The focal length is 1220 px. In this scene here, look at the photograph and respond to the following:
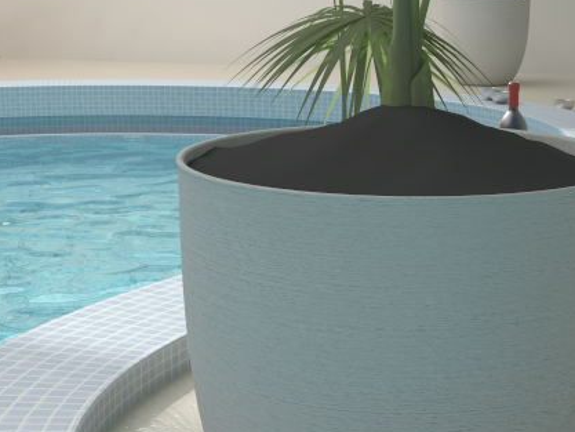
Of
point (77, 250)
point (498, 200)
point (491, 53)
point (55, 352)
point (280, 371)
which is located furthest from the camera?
point (491, 53)

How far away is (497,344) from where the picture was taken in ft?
4.97

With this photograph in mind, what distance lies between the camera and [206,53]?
10711 mm

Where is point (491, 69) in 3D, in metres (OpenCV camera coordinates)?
(1.49, -1.07, 8.81)

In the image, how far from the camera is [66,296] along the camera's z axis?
440cm

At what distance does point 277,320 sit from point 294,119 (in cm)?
653

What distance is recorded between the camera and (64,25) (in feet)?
36.4

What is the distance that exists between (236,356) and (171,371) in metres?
1.18

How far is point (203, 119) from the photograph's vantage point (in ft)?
27.3

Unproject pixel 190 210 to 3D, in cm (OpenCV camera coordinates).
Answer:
(-13, -1, 167)

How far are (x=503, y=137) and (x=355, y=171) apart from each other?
225 millimetres

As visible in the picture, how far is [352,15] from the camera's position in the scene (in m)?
2.35

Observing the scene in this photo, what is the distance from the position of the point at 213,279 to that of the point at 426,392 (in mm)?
323

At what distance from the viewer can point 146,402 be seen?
2.63 meters

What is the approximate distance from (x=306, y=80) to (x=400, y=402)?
7878mm

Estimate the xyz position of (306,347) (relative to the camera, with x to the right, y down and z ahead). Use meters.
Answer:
(0.02, 0.16, 1.54)

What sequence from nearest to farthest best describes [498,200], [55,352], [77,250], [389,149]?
[498,200], [389,149], [55,352], [77,250]

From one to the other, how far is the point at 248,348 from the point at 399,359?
21 centimetres

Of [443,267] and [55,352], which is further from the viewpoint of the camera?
[55,352]

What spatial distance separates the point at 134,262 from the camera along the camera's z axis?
486 cm

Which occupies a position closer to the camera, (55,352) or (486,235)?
(486,235)

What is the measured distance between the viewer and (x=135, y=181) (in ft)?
21.6
